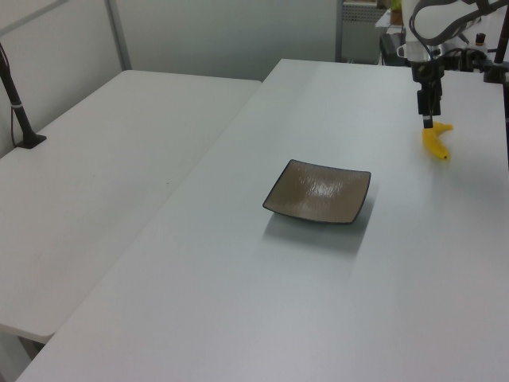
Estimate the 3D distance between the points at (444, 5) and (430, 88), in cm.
24.6
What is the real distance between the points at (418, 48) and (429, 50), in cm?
2.6
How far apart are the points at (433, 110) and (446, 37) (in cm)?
30.3
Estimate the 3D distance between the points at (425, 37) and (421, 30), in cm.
1.8
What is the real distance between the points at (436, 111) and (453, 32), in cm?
31.1
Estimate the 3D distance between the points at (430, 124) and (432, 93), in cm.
7.7
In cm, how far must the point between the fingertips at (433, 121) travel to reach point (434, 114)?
4.4
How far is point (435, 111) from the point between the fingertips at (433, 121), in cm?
4.5
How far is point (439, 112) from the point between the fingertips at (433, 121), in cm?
4.5
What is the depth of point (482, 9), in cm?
94.9
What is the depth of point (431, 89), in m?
1.203
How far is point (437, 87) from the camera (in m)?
1.227
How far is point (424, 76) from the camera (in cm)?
118.5
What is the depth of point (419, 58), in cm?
116.6
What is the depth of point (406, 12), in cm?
113.6
